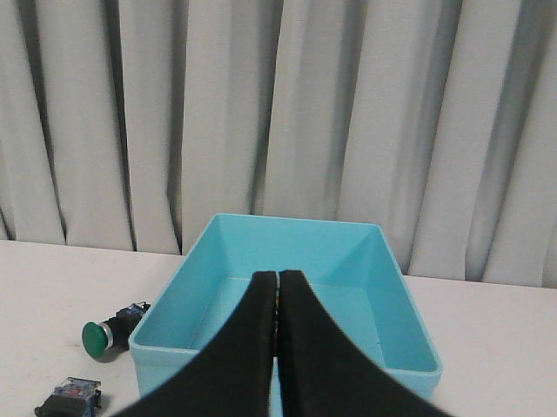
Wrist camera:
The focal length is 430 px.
**Give an estimate of the distance between pixel x=336, y=77 and pixel x=261, y=16.
(A) 39.2 cm (B) 12.7 cm (C) 7.2 cm (D) 22.3 cm**
(B) 12.7 cm

**How distant is pixel x=469, y=395 from pixel x=139, y=262?
(A) 47.9 cm (B) 135.3 cm (C) 28.5 cm (D) 80.5 cm**
(A) 47.9 cm

**Which one is less deep in the scene, pixel x=469, y=395 or pixel x=60, y=131?
(A) pixel x=60, y=131 (B) pixel x=469, y=395**
(B) pixel x=469, y=395

